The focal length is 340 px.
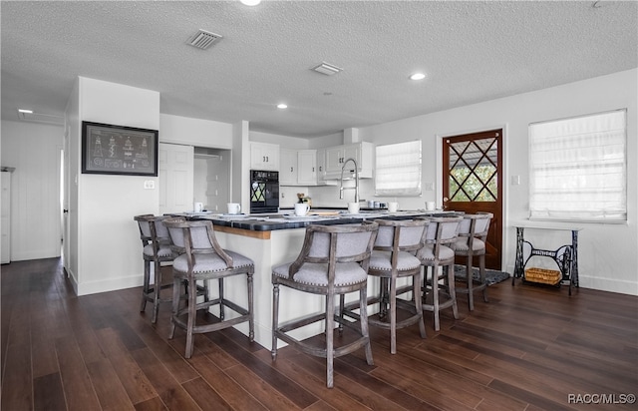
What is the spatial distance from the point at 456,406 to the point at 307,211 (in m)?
1.77

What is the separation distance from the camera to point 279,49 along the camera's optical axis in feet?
10.0

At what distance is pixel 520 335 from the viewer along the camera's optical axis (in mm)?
2506

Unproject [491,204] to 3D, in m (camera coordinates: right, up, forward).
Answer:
(2.49, 0.02, 4.82)

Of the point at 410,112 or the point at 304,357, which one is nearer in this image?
the point at 304,357

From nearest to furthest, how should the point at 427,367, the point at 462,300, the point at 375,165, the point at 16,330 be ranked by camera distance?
the point at 427,367, the point at 16,330, the point at 462,300, the point at 375,165

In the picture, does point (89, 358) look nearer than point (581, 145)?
Yes

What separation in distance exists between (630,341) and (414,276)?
1.59 meters

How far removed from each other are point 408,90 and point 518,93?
4.92ft

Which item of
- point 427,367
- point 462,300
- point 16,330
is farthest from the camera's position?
point 462,300

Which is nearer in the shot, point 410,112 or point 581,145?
point 581,145

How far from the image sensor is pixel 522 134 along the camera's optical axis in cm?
444

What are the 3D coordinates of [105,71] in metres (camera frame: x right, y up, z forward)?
(-2.23, 1.40, 3.50)

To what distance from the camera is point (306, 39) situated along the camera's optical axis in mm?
2867

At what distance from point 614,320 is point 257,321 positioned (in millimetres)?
2958

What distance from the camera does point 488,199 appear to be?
4875 mm

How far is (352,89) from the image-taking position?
4.18m

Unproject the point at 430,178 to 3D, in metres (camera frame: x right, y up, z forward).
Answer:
(1.81, 0.45, 5.45)

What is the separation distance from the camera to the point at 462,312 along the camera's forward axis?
3.02 metres

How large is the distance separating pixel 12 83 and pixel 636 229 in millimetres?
7143

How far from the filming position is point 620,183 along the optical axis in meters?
3.73

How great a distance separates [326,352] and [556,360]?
1487 millimetres

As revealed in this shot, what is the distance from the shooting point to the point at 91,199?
376 centimetres
